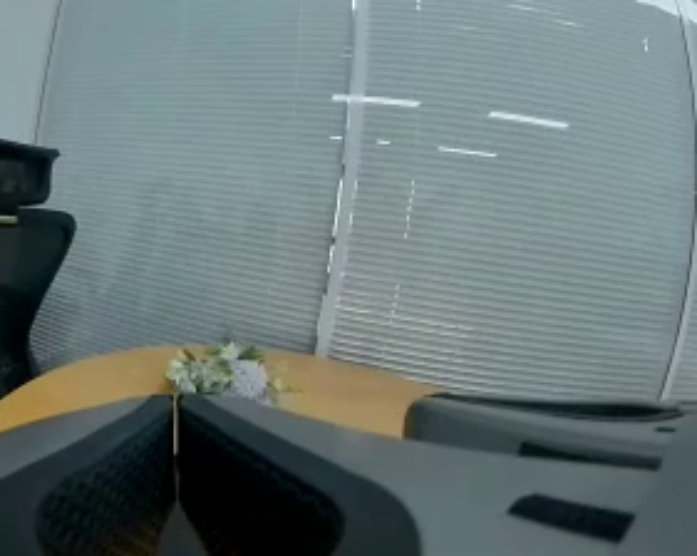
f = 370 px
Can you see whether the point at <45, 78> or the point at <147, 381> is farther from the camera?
the point at <45, 78>

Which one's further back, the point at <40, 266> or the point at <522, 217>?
the point at <522, 217>

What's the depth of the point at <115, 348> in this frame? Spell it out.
nine hundred seventy-nine millimetres

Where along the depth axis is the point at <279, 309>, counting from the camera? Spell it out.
nine hundred ninety millimetres

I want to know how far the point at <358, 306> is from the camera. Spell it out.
nine hundred ninety-five millimetres

